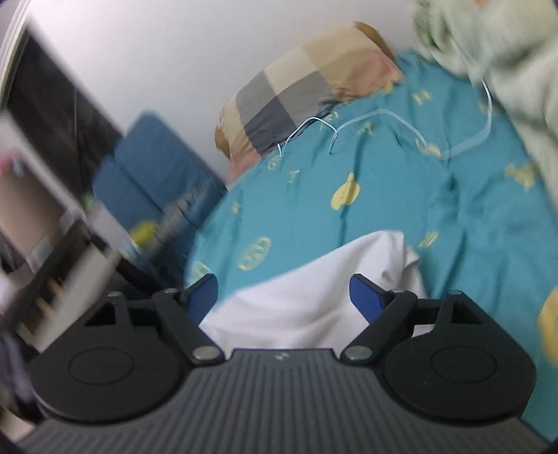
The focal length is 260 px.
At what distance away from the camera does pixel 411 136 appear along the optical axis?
408mm

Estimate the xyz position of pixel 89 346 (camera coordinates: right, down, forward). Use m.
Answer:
(-0.050, 0.034, 0.046)

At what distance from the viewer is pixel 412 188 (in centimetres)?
32.3

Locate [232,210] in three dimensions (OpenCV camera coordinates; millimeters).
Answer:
(-136, -16, 687)

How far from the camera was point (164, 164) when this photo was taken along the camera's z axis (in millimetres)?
1243

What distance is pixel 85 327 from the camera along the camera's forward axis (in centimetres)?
5.4

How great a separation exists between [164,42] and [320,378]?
53.10 inches

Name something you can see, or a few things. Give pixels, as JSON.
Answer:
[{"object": "white garment", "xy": [314, 290]}]

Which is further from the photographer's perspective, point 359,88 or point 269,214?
point 359,88

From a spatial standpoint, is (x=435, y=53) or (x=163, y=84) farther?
(x=163, y=84)

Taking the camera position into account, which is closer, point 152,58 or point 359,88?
point 359,88

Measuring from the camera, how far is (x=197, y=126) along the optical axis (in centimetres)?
118.2

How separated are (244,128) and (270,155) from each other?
17.8cm

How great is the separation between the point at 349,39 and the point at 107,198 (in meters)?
1.519

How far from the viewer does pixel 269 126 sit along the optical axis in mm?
855

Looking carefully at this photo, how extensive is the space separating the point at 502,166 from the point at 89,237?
3.371ft

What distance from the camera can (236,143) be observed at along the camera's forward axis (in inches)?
37.29

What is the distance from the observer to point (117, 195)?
1286mm
